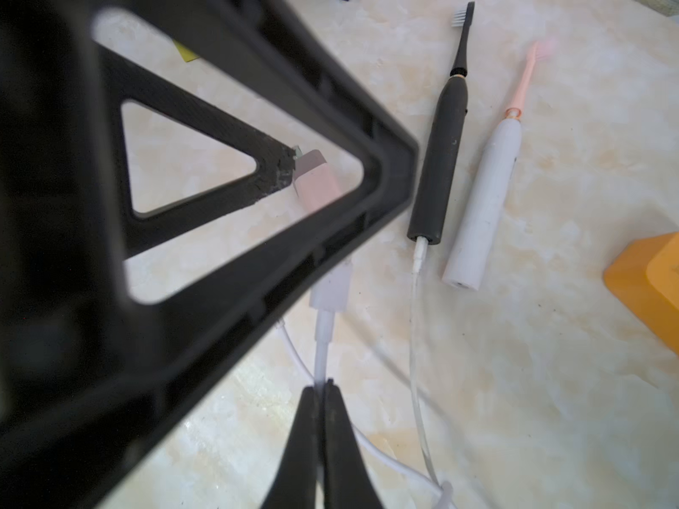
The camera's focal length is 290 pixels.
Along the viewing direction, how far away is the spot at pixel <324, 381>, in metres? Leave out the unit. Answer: 0.099
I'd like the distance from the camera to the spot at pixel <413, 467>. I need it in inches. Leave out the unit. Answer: 8.0
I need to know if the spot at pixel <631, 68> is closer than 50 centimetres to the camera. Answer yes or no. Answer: Yes
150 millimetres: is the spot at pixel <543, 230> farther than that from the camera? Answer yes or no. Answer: Yes
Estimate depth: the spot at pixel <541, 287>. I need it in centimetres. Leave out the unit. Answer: 22.8
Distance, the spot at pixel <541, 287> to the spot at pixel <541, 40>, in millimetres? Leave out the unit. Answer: 215
